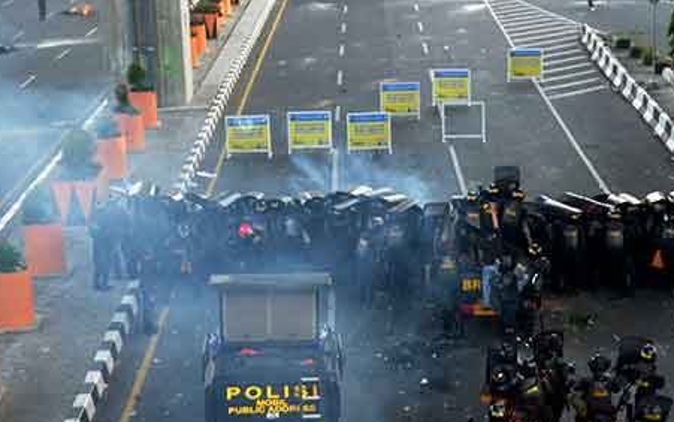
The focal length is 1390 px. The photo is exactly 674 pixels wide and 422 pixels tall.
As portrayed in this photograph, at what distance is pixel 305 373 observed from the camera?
14.6m

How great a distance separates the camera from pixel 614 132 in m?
33.6

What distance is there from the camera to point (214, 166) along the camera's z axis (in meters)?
31.1

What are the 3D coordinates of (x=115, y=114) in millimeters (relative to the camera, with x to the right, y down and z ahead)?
(-5033, -2202, 32098)

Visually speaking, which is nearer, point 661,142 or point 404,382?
point 404,382

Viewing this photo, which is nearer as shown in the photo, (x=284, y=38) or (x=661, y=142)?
(x=661, y=142)

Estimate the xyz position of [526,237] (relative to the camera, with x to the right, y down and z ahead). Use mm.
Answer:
(3014, 417, 22030)

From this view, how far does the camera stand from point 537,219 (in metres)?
21.8

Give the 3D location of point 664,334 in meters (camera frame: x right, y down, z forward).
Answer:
(4.84, 1.83, 20.43)

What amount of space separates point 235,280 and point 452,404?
4111mm

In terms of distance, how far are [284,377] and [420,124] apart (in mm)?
20512

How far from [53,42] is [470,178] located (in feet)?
85.7

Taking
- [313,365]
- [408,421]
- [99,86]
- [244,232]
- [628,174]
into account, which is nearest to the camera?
[313,365]

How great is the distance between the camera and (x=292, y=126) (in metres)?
31.3

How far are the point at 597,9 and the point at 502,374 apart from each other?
132ft

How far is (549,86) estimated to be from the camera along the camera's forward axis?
130 feet

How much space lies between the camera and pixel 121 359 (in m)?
20.0

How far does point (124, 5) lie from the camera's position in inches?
1477

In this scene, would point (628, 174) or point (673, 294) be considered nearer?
point (673, 294)

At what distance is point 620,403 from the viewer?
53.1 ft

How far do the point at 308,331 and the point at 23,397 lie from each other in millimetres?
5179

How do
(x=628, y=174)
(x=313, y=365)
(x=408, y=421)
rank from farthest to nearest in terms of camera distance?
(x=628, y=174)
(x=408, y=421)
(x=313, y=365)

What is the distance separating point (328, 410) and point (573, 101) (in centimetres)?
2420
